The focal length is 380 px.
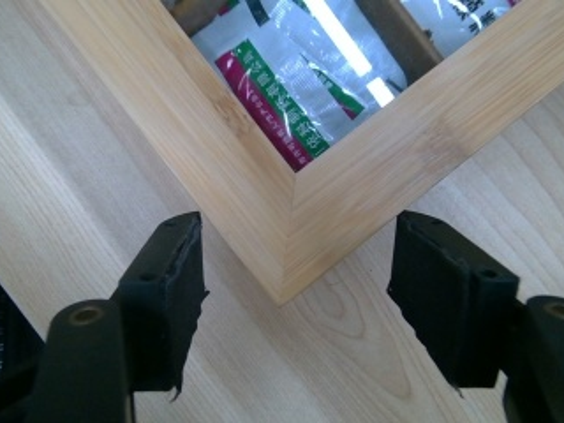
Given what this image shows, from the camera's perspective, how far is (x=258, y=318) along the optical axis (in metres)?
0.18

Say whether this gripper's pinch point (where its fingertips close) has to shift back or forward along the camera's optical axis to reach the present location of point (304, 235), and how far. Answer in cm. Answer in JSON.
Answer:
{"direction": "back", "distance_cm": 1.8}

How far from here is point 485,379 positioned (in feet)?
0.24

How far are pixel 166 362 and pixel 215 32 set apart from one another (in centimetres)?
9.8

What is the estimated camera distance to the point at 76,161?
174 mm

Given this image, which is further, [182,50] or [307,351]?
[307,351]

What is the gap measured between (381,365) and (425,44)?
5.54 inches

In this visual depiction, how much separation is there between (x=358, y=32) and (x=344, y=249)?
68mm

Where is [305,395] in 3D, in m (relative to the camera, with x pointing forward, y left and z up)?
(0.179, -0.011, -0.087)

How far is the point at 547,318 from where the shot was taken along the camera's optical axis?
0.211ft

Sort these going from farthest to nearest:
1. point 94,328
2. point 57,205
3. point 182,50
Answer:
1. point 57,205
2. point 182,50
3. point 94,328

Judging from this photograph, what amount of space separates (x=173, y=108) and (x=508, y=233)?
173 millimetres

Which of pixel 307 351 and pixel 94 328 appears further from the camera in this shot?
pixel 307 351

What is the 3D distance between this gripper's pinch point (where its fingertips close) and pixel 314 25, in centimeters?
6.7

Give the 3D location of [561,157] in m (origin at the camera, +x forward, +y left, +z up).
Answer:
(0.195, -0.138, 0.027)

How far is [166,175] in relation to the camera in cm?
17.7

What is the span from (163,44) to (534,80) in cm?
9.6

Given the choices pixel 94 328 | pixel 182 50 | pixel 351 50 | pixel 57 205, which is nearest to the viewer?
pixel 94 328

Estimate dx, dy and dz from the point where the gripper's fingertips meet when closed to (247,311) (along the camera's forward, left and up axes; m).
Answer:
(0.066, 0.020, -0.038)

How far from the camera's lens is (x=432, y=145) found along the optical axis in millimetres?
98

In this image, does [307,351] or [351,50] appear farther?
[307,351]

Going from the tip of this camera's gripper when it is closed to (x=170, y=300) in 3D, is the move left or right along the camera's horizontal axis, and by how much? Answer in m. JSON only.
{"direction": "left", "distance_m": 0.025}

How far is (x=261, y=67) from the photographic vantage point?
11.9 cm

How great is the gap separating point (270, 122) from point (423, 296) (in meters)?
0.07

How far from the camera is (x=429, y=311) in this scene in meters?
0.08

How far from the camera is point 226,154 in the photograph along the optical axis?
0.308 ft

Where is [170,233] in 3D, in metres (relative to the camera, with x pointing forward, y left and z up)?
(0.088, 0.026, -0.005)
